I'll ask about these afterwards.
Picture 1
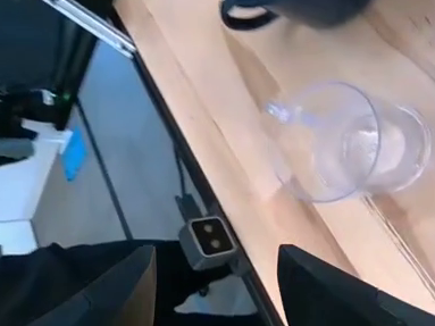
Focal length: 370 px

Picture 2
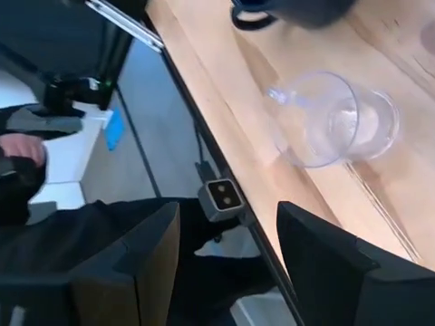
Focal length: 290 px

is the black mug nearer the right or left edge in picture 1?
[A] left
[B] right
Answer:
[B]
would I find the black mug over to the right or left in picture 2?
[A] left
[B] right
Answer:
[B]
